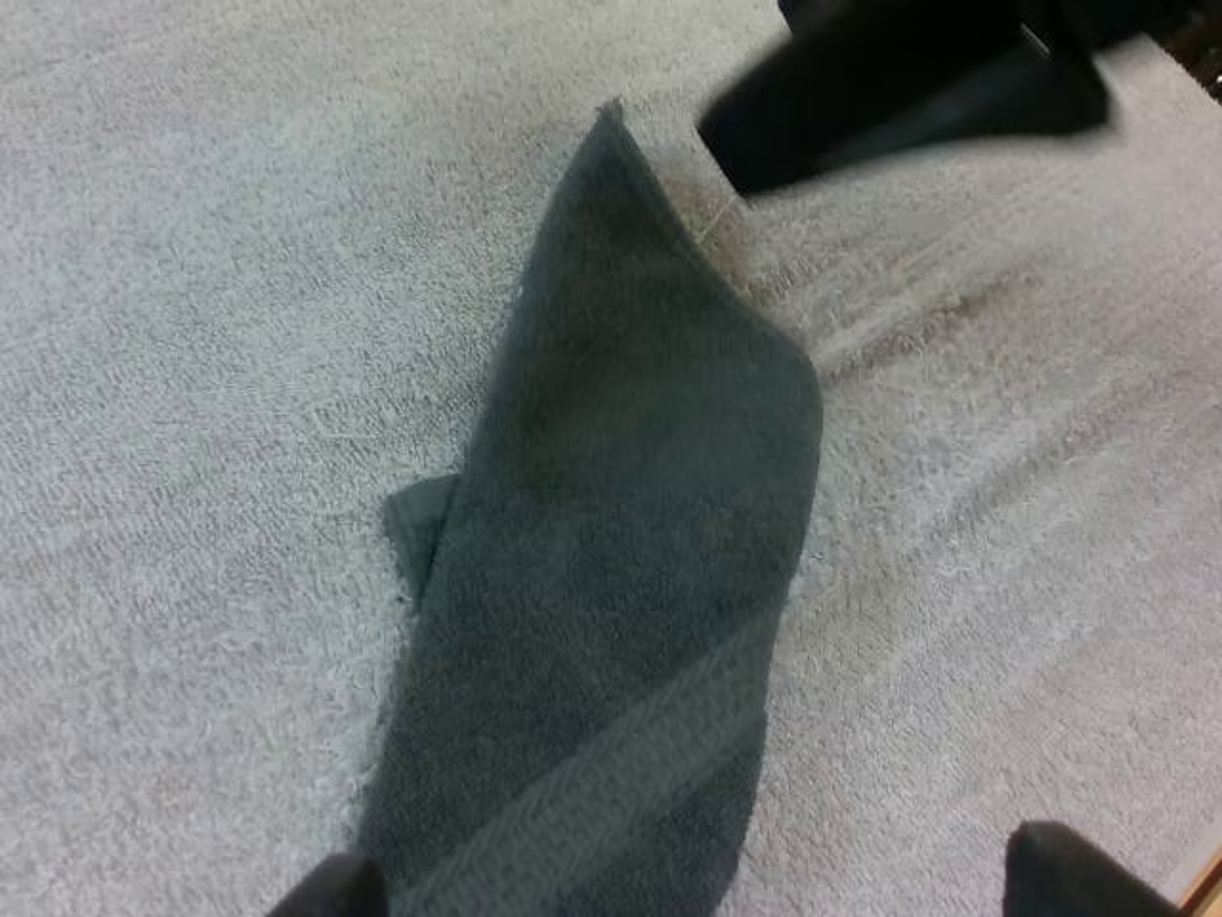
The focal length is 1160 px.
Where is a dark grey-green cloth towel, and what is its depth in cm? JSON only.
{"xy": [569, 768], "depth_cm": 33.6}
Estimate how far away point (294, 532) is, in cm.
34.7
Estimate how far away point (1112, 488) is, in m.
0.450
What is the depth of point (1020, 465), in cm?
44.2
